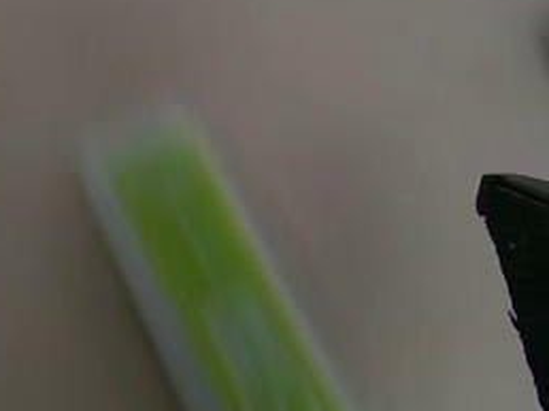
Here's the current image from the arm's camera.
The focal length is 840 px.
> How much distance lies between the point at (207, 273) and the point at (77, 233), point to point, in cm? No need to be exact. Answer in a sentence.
The distance of the point at (207, 273) from the point at (77, 233) is about 3 cm.
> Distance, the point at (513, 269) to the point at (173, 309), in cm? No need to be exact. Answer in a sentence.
The Euclidean distance from the point at (513, 269) to the point at (173, 309) measures 8 cm.
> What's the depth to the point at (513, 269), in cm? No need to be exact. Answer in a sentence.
Along the camera's viewing axis, the point at (513, 269) is 10 cm out.
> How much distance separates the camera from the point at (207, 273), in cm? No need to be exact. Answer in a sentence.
From where the picture was taken, the point at (207, 273) is about 17 cm away.
